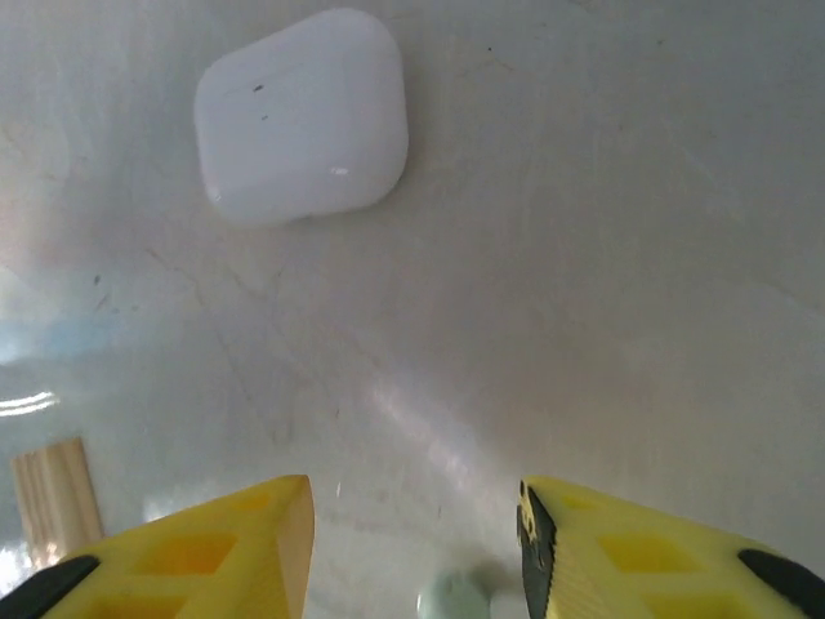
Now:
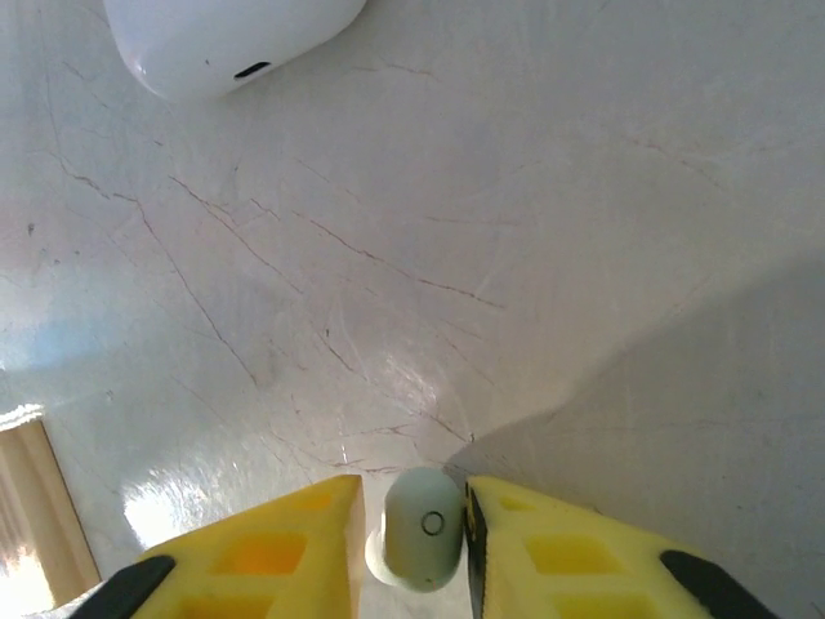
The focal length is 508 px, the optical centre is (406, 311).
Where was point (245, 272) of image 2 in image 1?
[276, 354]
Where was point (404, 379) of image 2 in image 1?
[391, 460]
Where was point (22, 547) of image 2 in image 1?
[52, 548]
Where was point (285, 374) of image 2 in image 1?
[299, 439]
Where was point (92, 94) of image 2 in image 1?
[168, 188]
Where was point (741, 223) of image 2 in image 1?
[638, 395]
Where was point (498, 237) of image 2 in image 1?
[472, 370]
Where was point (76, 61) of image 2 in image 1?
[159, 159]
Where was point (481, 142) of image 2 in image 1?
[467, 299]
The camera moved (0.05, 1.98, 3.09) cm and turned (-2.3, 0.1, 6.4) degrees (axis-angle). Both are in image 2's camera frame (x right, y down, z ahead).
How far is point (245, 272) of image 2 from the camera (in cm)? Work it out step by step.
Same point in image 1: (276, 354)
Lens distortion: small
Without the rotation = (276, 354) rotated by (2.3, -0.1, -6.4) degrees = (280, 348)
Parallax in y = 348 - 272 = 76 px
Pixels from centre = 348 - 311 = 37 px
Depth = (focal length · move down - pixels from centre · move ahead) / parallax = (508 · 1.98 - 37 · 3.09) / 76 = (1005.84 - 114.33) / 76 = 891.51 / 76 = 11.7 cm
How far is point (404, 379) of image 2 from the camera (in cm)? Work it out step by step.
Same point in image 1: (391, 460)
Lens distortion: small
Without the rotation = (391, 460) rotated by (2.3, -0.1, -6.4) degrees = (406, 439)
Parallax in y = 439 - 379 = 60 px
Pixels from centre = 439 - 311 = 128 px
Depth = (focal length · move down - pixels from centre · move ahead) / parallax = (508 · 1.98 - 128 · 3.09) / 60 = (1005.84 - 395.52) / 60 = 610.32 / 60 = 10.2 cm
